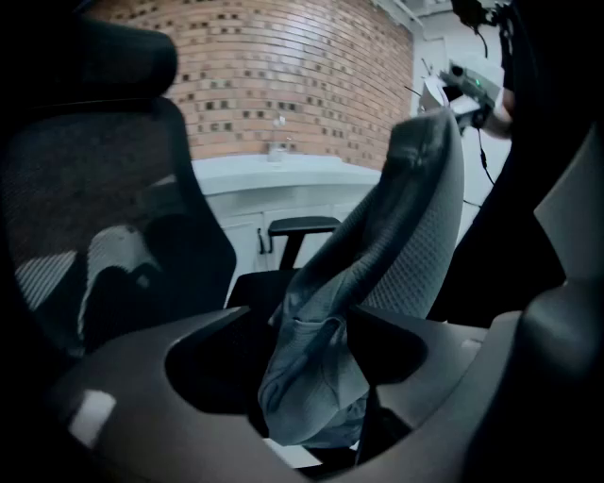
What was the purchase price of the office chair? The purchase price of the office chair cannot be determined from the photo.
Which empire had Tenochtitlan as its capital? Tenochtitlan was the capital of the Aztec Empire.
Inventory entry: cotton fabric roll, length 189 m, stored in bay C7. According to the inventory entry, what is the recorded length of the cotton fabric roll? The recorded length of the cotton fabric roll is 189 m.
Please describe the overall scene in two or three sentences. The photo is a wide-angle view of a room with a brick wall, a white counter and white cabinets beneath it. A black mesh office chair stands on the left, and a grey piece of fabric hangs in the centre. Parts of a dark gripper frame the lower edge of the view.
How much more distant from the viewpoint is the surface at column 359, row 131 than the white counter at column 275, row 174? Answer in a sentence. Taking the white counter at column 275, row 174 as the reference, the surface at column 359, row 131 is farther away by 0.331 meters.
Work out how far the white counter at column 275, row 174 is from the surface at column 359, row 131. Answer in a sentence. Taking depth into account, the white counter at column 275, row 174 and the surface at column 359, row 131 are 0.839 meters apart.
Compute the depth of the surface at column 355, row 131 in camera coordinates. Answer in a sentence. The camera sees the surface at column 355, row 131 at a depth of 0.861 meters.
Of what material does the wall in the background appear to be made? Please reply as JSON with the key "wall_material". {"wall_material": "brick"}
